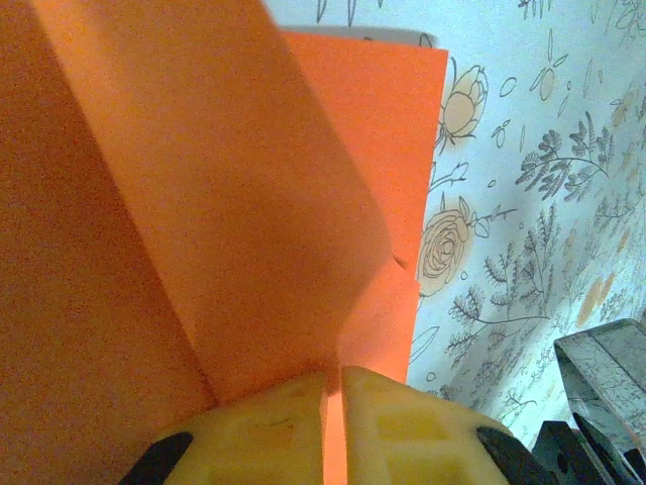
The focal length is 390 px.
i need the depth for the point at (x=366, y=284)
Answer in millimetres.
90
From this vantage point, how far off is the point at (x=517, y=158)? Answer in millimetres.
126
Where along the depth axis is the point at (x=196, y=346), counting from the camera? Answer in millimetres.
67
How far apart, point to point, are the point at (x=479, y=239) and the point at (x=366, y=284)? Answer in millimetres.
55
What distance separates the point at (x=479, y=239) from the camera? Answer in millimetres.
126
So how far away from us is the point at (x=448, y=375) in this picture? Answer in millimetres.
144
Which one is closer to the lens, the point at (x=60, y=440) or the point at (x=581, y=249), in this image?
point at (x=60, y=440)
